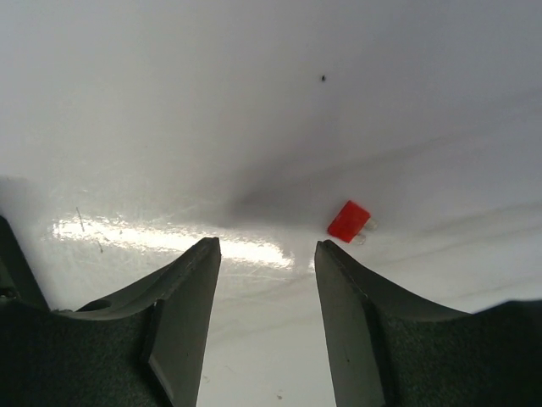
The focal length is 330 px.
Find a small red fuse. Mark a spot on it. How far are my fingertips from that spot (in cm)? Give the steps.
Where the fingertips would meet: at (260, 246), depth ≈ 14.9 cm
Small red fuse: at (352, 218), depth ≈ 15.6 cm
Forward = object depth - fingertip depth = 15.6 - 14.9 = 0.7 cm
Right of the fingertips ≈ 4.3 cm
Down from the fingertips ≈ -1.2 cm
Straight-line distance = sqrt(forward^2 + right^2 + down^2) = sqrt(0.7^2 + 4.3^2 + (-1.2)^2) = 4.5 cm
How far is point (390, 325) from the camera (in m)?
0.060
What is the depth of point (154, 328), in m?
0.066
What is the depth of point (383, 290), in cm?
8.8
